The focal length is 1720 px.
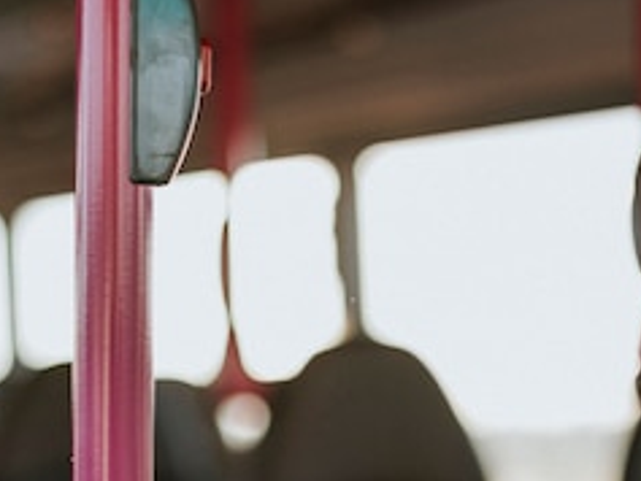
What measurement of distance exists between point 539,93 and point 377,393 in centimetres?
148

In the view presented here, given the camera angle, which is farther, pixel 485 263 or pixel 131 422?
pixel 485 263

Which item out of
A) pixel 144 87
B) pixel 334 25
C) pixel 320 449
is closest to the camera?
pixel 144 87

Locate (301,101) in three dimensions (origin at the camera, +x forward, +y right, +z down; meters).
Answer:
(3.67, -0.04, -0.29)

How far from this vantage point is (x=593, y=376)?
9.66ft

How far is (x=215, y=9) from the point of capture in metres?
3.15

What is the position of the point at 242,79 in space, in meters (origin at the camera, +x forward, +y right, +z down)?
(2.95, -0.13, -0.27)

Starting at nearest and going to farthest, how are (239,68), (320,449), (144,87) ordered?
(144,87), (320,449), (239,68)

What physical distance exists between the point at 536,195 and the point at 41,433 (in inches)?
56.0

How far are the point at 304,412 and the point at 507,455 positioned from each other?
1471mm

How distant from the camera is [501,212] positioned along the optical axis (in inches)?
124

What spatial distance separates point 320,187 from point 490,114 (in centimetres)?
47

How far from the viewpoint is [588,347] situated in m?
2.95

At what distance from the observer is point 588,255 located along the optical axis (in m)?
2.95

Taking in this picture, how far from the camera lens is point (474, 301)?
123 inches

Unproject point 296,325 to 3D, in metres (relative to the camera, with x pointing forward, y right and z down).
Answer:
(3.16, -0.04, 0.16)

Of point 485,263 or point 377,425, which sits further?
point 485,263

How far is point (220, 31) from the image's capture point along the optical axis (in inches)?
118

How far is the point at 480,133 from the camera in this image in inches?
128

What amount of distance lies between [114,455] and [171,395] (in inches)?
46.6

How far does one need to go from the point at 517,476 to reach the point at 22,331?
1.65m

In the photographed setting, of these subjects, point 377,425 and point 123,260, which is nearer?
point 123,260

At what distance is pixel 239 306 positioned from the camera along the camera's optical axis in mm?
2849
